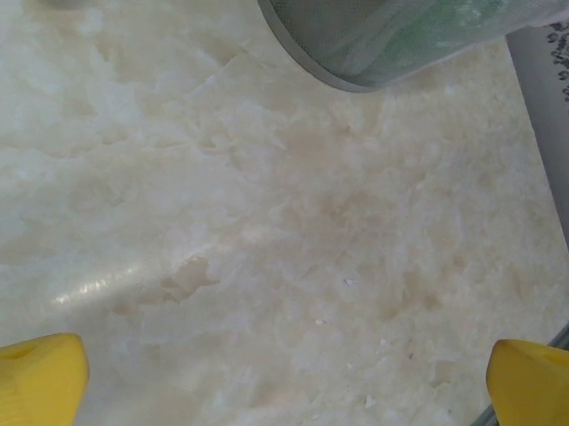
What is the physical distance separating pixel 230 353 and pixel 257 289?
0.182ft

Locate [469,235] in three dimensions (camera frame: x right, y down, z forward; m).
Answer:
(0.230, 0.027, 0.501)

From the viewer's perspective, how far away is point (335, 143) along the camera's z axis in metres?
0.405

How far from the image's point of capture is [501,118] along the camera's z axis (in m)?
0.580

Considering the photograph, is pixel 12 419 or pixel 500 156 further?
pixel 500 156

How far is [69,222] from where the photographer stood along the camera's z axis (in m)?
0.271

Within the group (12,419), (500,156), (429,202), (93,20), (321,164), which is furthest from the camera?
(500,156)

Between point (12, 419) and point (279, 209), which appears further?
point (279, 209)

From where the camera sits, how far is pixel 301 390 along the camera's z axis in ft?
1.142

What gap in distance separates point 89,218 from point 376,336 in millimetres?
284

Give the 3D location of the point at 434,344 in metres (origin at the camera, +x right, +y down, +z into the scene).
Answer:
(0.165, 0.145, 0.442)

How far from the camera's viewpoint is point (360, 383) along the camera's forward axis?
38.2cm

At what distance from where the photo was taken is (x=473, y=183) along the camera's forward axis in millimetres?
520

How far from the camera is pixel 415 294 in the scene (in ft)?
1.434

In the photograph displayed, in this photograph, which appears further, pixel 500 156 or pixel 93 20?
pixel 500 156

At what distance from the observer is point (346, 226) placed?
1.306ft

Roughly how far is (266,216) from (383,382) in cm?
20.5

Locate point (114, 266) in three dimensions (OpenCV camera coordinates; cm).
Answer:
(-11.9, 3.8, 28.3)

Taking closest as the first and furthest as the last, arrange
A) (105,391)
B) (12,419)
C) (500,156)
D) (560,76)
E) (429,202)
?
(12,419) < (105,391) < (429,202) < (500,156) < (560,76)

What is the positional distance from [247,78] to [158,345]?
23.5cm

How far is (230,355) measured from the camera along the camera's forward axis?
1.047 feet

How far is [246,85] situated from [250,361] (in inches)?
9.34

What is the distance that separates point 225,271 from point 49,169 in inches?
5.74
